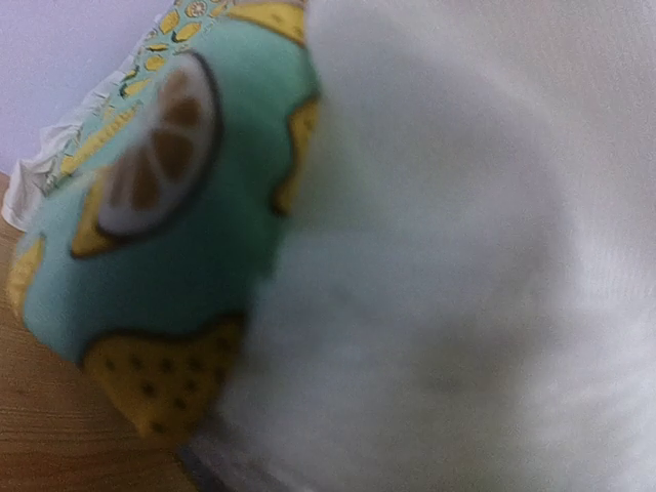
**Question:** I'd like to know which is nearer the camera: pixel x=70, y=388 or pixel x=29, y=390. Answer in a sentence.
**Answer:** Comparing pixel x=70, y=388 and pixel x=29, y=390, the smaller distance from the camera belongs to pixel x=29, y=390.

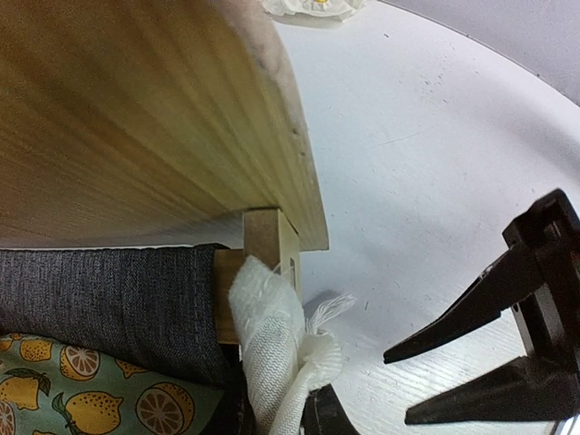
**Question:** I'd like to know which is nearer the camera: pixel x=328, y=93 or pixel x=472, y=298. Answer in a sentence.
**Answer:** Comparing pixel x=328, y=93 and pixel x=472, y=298, the smaller distance from the camera belongs to pixel x=472, y=298.

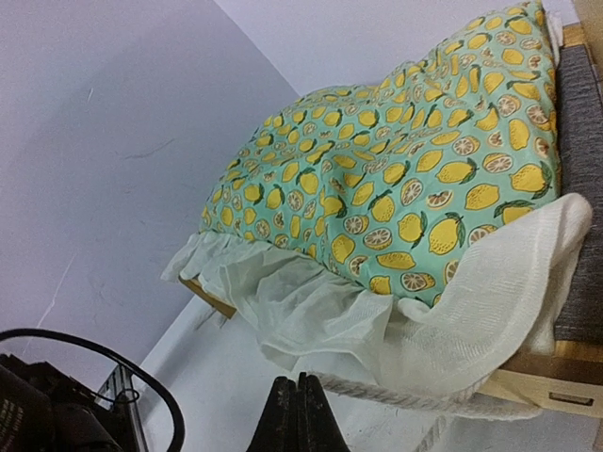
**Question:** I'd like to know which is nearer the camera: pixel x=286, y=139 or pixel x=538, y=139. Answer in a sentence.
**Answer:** Comparing pixel x=286, y=139 and pixel x=538, y=139, the smaller distance from the camera belongs to pixel x=538, y=139.

